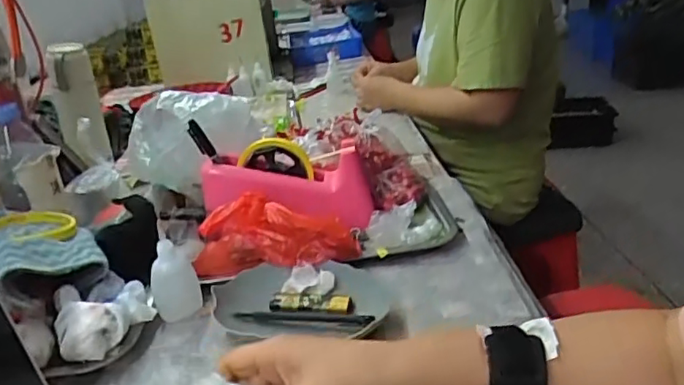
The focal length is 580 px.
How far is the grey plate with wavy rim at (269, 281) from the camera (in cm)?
55.5
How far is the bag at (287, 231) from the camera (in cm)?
60.0
